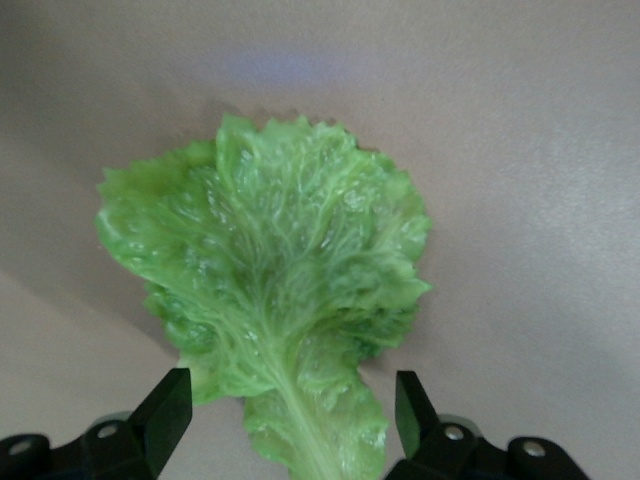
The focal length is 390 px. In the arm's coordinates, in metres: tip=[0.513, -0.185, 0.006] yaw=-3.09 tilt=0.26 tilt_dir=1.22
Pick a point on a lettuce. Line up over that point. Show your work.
Lettuce: pixel (274, 239)
Spot straight below the gripper: (297, 382)
Gap right in the image ≈ -0.005 m
Gap up in the image ≈ 0.067 m
Image right, in the arm's axes = (cos(yaw), sin(yaw)) = (cos(-3.09), sin(-3.09)) = (-0.999, -0.052)
Image up, in the arm's axes = (-sin(yaw), cos(yaw)) = (0.052, -0.999)
Move = gap right * image right + gap up * image up = -0.005 * (-0.999, -0.052) + 0.067 * (0.052, -0.999) = (0.008, -0.067) m
Target = tip + move = (0.513, -0.185) + (0.008, -0.067) = (0.521, -0.252) m
Distance to move = sqrt(0.008^2 + (-0.067)^2) = 0.067 m
Lined up to begin with (within 0.02 m)? 0.067 >= 0.02, so no
